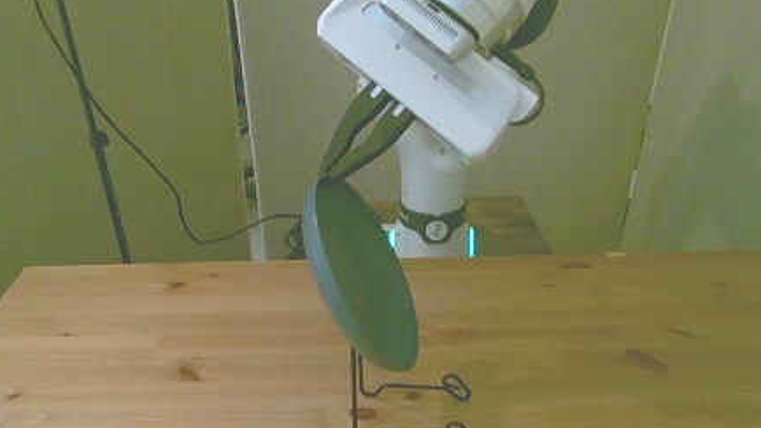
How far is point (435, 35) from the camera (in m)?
0.596
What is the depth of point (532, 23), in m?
0.690
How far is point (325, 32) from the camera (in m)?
0.620
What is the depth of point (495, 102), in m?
0.582
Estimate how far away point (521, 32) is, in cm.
69.5
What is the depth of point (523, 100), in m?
0.590
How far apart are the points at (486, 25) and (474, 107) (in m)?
0.068
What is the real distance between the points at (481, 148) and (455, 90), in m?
0.056
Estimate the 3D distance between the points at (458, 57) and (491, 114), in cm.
6.0
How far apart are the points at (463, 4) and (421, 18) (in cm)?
4.0
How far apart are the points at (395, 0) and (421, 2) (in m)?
0.023
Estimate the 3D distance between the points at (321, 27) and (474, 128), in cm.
17.0
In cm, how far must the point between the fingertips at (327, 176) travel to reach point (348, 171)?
2.0
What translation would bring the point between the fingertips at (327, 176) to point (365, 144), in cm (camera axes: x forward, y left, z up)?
-1.8, -3.5, 2.5
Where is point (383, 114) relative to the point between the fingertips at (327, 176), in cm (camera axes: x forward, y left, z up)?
-2.0, -5.0, 5.1
